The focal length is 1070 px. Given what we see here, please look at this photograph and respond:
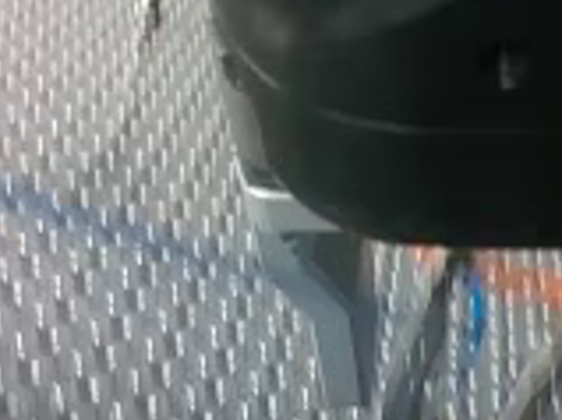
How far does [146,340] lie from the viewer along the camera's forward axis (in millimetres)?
421

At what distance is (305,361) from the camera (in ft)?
1.433

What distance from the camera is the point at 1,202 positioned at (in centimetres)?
47.4

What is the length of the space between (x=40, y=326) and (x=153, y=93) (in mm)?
224

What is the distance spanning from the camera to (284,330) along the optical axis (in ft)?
1.484

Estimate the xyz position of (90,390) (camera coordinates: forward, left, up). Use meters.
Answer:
(0.392, 0.066, -0.064)

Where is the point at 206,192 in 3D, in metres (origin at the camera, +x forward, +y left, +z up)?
(0.532, 0.035, 0.008)

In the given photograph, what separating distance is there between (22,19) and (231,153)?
0.148 metres

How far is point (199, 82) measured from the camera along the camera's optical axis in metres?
0.638

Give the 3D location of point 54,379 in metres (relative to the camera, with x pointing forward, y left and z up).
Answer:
(0.390, 0.077, -0.059)

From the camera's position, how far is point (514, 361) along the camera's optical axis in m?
0.477

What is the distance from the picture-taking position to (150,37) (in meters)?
0.673

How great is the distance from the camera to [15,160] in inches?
19.95

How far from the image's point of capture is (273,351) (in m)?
0.437
